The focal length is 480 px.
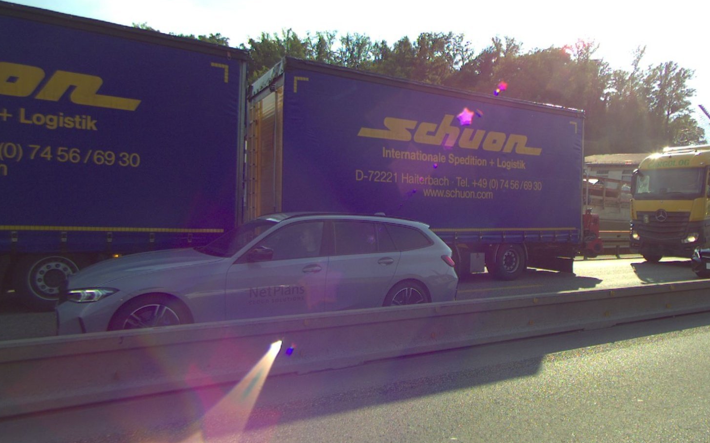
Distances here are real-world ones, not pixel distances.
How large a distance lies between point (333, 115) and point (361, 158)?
92 centimetres

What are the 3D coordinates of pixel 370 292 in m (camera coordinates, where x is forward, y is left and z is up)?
(5.66, -0.19, -0.80)

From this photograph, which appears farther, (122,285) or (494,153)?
(494,153)

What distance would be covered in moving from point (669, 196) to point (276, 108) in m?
13.2

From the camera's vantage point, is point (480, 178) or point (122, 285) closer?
point (122, 285)

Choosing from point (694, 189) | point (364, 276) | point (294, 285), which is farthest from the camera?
point (694, 189)

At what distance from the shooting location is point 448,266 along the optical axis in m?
6.26

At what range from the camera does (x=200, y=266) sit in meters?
4.94

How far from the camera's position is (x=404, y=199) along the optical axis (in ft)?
31.0

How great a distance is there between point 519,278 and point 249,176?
20.3 feet

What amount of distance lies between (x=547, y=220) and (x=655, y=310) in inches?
178

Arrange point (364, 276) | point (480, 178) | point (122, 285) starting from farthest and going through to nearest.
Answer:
1. point (480, 178)
2. point (364, 276)
3. point (122, 285)

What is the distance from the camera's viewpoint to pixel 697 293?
7.74 metres

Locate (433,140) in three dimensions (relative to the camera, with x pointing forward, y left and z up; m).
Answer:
(9.78, -1.62, 1.59)

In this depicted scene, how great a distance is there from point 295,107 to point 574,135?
7.30m

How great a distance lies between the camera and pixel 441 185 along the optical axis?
32.4ft

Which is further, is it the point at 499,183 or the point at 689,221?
the point at 689,221

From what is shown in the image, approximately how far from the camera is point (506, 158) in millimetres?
10683

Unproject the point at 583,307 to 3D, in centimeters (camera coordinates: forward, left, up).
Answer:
(637, -311, -113)

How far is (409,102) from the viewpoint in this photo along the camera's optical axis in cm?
948

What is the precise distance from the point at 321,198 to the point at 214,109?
2281mm

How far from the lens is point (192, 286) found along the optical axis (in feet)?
15.8

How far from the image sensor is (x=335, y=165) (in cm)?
879
